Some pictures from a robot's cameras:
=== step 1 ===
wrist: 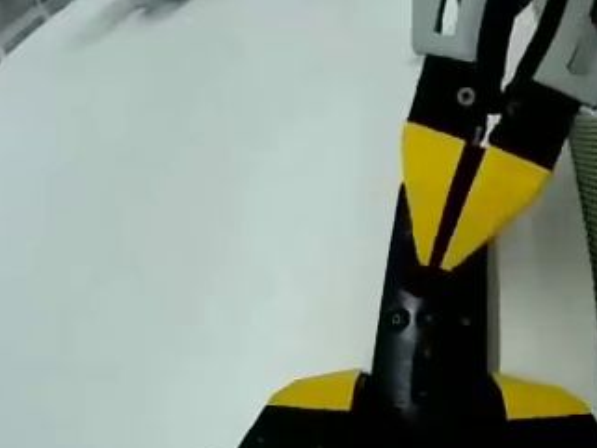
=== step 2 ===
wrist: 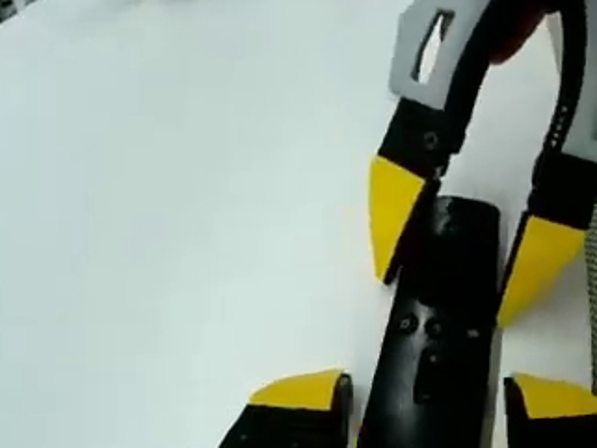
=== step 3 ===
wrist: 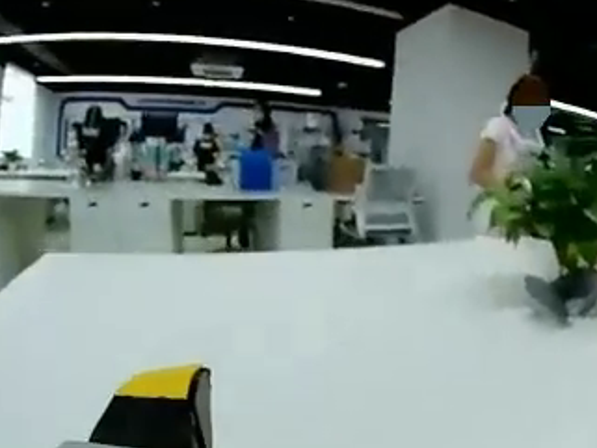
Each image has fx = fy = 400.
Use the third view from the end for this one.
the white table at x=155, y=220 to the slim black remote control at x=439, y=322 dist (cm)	16.3
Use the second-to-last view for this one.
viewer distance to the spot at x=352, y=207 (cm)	19.0
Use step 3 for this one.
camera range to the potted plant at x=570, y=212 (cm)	62.3
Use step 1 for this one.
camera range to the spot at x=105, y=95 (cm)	34.3
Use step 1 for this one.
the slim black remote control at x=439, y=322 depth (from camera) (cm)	11.8
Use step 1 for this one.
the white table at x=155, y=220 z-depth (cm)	21.5
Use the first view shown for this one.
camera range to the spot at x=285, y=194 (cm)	20.1
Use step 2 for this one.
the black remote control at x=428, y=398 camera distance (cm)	10.7
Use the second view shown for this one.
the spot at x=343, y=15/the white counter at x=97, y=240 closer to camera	white counter at x=97, y=240
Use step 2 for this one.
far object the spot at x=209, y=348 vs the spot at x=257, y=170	spot at x=257, y=170
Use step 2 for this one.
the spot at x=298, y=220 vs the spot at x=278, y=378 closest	spot at x=278, y=378
